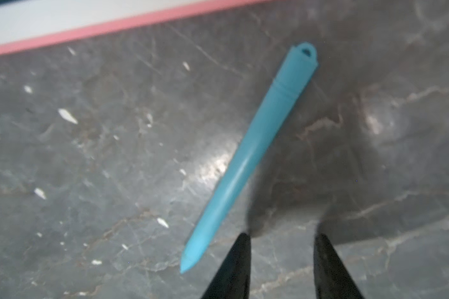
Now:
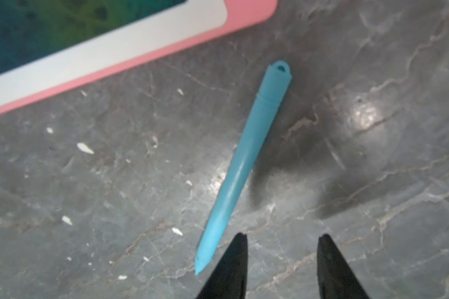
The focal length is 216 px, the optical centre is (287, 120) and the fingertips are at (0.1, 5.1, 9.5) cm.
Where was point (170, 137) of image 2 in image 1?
[168, 117]
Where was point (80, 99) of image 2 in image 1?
[67, 58]
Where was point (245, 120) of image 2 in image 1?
[256, 109]
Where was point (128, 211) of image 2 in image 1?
[110, 193]
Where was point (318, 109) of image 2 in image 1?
[344, 110]
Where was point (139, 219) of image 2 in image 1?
[122, 203]
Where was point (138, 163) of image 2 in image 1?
[127, 142]
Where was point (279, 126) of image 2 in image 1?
[295, 123]
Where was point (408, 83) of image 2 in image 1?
out of view
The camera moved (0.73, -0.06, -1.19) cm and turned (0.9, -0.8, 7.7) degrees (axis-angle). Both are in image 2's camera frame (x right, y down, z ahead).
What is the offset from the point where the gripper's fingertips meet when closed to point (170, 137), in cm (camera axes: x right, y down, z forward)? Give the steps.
Same point in image 1: (168, 117)
Lens distortion: small
With the camera's turn undone = (168, 117) rotated by (-0.9, 0.8, -7.7) degrees = (173, 136)
Parallax in x = 173 − 170 = 3 px, too small to triangulate
Depth ≈ 9.1 cm
Right of the camera = (x − centre x) × depth ÷ focal length = (170 − 287) × 9.1 ÷ 216 = -4.9 cm
Down from the camera = (y − centre y) × depth ÷ focal length = (137 − 120) × 9.1 ÷ 216 = 0.7 cm
Offset = (right, down, depth) − fingertips = (-4.9, 0.7, 9.1) − (0.1, 5.1, 9.5) = (-5.0, -4.4, -0.4) cm
If I closed now, would that point be between the fingertips? no
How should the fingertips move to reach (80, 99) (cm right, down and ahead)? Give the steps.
Same point in image 1: (67, 58)
Lens distortion: small
With the camera's turn undone = (67, 58) rotated by (-0.9, 0.8, -7.7) degrees = (68, 92)
Parallax in x = 68 − 80 = -12 px
Pixels from centre = 68 − 287 = -219 px
Depth = (focal length × move right − pixels from centre × move ahead) ÷ parallax = (216 × 0.73 − (-219) × (-1.19)) ÷ (-12) = (157.68 − 260.61) ÷ (-12) = -102.93 ÷ (-12) = 8.6 cm
Right of the camera = (x − centre x) × depth ÷ focal length = (80 − 287) × 8.6 ÷ 216 = -8.2 cm
Down from the camera = (y − centre y) × depth ÷ focal length = (99 − 120) × 8.6 ÷ 216 = -0.8 cm
Offset = (right, down, depth) − fingertips = (-8.2, -0.8, 8.6) − (0.1, 5.1, 9.5) = (-8.3, -5.9, -0.9) cm
If I closed now, would that point be between the fingertips? no
